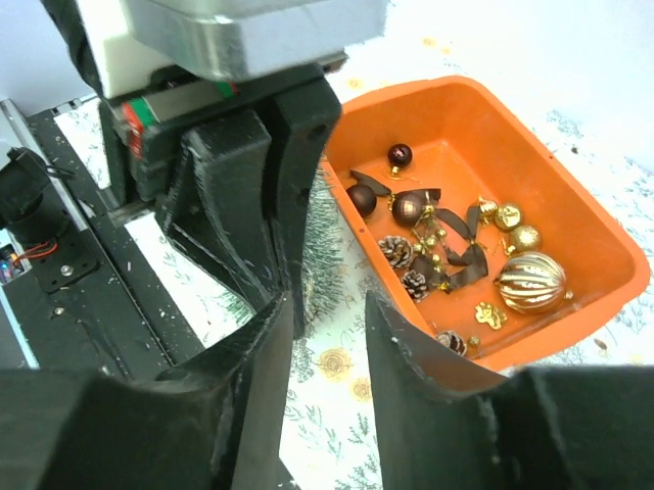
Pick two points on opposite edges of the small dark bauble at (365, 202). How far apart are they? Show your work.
True size ~ 4.6 cm
Edge pixels: (355, 184), (372, 213)
Size in the image = sqrt((372 - 355)**2 + (213 - 184)**2) = 34 px
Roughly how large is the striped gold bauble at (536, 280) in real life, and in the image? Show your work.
True size ~ 7.4 cm
Edge pixels: (503, 297), (562, 268)
Size in the image = sqrt((562 - 503)**2 + (297 - 268)**2) = 66 px
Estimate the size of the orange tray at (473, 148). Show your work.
True size ~ 39.1 cm
Edge pixels: (352, 101), (577, 340)
Size in the image = sqrt((577 - 352)**2 + (340 - 101)**2) = 328 px
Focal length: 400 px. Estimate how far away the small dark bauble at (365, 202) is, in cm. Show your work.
Depth = focal length * true size / size in the image = 400 * 4.6 / 34 = 54.1 cm
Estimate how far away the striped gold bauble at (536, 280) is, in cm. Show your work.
Depth = focal length * true size / size in the image = 400 * 7.4 / 66 = 44.8 cm
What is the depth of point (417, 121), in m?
0.603
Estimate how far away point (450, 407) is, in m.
0.044
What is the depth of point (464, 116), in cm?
59.9
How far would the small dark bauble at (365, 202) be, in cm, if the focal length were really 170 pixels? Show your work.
Depth = focal length * true size / size in the image = 170 * 4.6 / 34 = 23.0 cm
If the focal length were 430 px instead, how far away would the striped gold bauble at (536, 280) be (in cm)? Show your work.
Depth = focal length * true size / size in the image = 430 * 7.4 / 66 = 48.2 cm
